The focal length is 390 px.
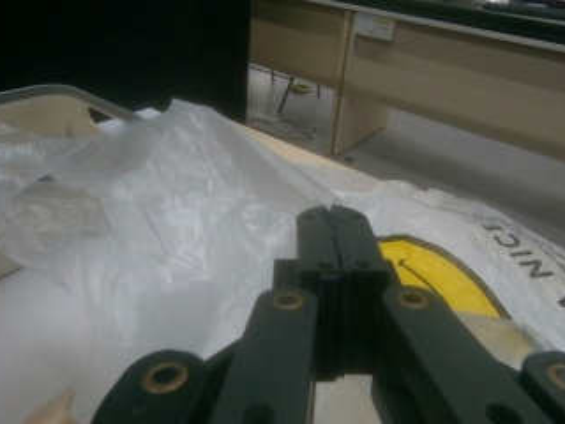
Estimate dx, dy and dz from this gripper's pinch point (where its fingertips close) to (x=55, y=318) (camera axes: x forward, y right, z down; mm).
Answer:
(195, -191, 78)

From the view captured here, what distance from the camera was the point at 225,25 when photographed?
141.3 cm

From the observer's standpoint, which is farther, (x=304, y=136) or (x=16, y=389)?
(x=304, y=136)

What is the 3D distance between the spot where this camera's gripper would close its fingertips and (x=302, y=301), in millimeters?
44

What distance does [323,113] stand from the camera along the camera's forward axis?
2.436m

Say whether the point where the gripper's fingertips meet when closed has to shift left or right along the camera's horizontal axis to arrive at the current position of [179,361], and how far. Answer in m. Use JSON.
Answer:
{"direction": "left", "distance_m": 0.028}

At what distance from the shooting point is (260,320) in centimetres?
6.5

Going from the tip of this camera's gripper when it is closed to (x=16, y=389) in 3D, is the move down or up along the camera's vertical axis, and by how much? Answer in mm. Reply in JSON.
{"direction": "down", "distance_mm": 112}

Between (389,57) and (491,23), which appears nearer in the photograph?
(491,23)

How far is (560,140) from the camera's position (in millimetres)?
1392

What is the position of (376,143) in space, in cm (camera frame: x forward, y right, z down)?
(218.3, 54.2, -38.9)

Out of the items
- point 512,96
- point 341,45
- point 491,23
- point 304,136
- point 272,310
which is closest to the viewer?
point 272,310

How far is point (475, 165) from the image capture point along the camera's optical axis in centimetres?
206.8

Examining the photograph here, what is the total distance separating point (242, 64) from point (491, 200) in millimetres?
1296

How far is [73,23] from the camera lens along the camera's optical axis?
995mm

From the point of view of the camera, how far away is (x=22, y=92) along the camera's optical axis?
1.470ft

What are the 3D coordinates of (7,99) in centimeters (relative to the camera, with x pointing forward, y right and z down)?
(44.2, -31.1, -12.7)

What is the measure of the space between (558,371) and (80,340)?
0.314 m

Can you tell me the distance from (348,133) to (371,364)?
2.022 metres

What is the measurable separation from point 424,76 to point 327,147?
0.644 meters

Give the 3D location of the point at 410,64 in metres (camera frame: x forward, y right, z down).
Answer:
(1.571, 0.531, -0.611)

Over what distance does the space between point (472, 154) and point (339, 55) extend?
1.014 meters

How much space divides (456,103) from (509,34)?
0.384m

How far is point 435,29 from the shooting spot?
4.741ft

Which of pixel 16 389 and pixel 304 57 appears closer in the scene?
pixel 16 389

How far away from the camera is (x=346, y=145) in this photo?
6.809ft

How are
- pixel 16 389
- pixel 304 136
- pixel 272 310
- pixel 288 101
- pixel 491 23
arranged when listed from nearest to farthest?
1. pixel 272 310
2. pixel 16 389
3. pixel 491 23
4. pixel 304 136
5. pixel 288 101
